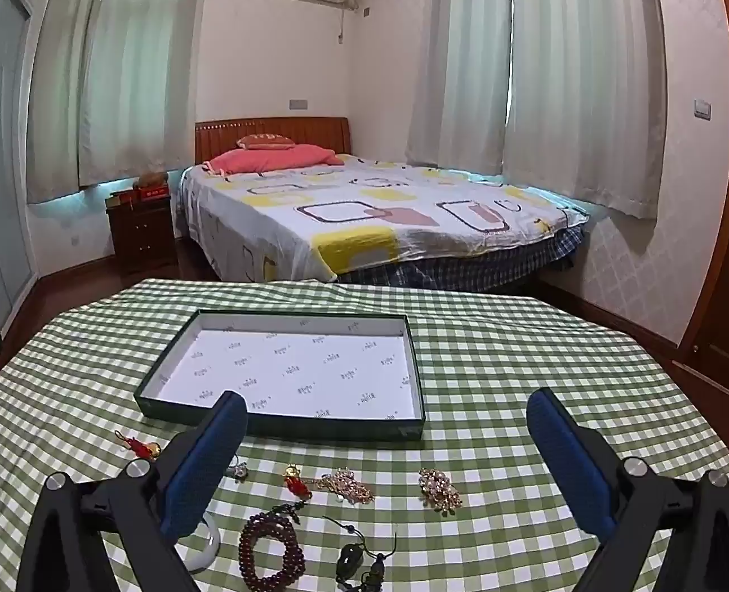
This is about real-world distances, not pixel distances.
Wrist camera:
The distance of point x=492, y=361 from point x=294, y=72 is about 2.87 meters.
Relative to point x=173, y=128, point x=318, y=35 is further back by 0.39 meters.
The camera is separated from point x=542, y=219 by 1.28 meters.
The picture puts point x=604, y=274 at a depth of 1.44 meters.
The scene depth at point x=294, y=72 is 2.41 meters.
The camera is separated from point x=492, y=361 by 0.46 meters.
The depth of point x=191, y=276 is 1.94 meters.
